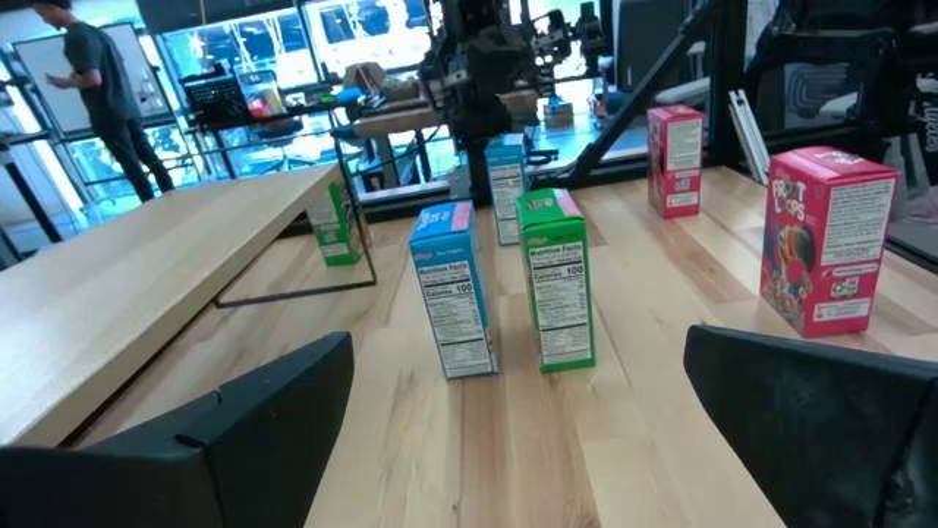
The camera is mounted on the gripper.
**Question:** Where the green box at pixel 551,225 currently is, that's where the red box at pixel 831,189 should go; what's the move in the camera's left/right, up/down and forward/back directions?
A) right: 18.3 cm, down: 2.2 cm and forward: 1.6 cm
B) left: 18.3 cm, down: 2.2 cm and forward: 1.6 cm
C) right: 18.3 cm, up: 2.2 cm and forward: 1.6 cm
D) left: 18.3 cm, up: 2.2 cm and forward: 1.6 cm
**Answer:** B

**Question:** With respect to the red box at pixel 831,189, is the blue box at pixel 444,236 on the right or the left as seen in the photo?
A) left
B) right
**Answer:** A

